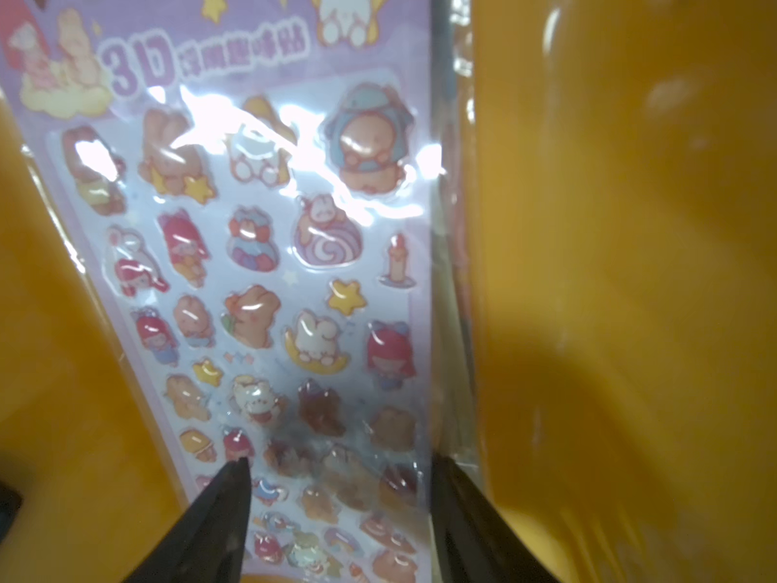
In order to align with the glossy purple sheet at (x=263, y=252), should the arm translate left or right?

Left.

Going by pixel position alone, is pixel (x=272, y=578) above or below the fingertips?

Below.

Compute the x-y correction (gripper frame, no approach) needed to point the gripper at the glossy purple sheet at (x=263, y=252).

Left 1.9 cm, up 6.0 cm.

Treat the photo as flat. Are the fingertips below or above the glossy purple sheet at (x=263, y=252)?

Below.

